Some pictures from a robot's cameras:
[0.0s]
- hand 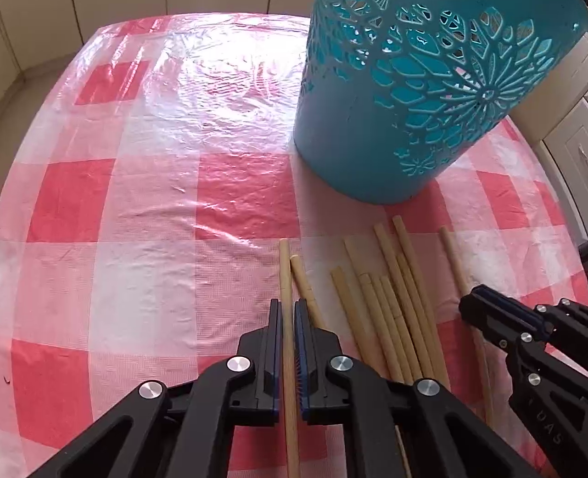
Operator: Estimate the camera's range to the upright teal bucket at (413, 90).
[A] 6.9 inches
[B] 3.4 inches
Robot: [B]
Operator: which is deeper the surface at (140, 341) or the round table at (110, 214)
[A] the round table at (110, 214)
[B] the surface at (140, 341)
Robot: [A]
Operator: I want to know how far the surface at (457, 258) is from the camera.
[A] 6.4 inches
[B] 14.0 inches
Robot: [A]
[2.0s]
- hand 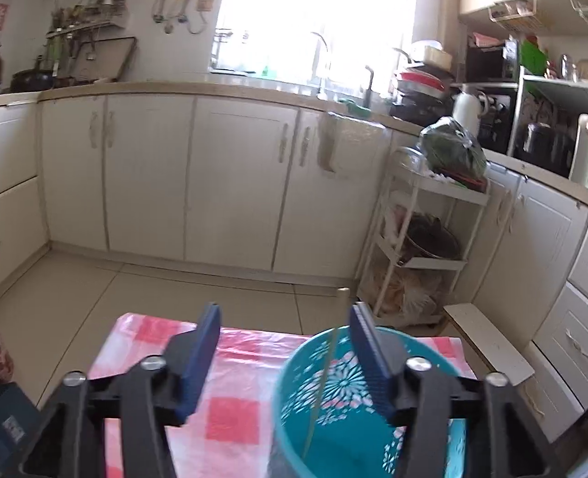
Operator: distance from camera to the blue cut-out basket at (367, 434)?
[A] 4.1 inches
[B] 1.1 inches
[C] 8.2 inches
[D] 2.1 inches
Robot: [C]
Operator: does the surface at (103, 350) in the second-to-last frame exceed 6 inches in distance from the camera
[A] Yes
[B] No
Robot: [B]
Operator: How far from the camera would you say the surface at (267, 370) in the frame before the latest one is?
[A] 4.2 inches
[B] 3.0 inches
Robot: [B]
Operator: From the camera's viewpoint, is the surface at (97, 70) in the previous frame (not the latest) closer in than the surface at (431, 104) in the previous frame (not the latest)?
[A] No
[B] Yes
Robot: [A]
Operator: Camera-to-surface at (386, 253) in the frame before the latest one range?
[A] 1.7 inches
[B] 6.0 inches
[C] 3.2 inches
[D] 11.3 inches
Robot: [B]
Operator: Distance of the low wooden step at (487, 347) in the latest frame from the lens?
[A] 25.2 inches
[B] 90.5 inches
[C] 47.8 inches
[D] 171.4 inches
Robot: [A]
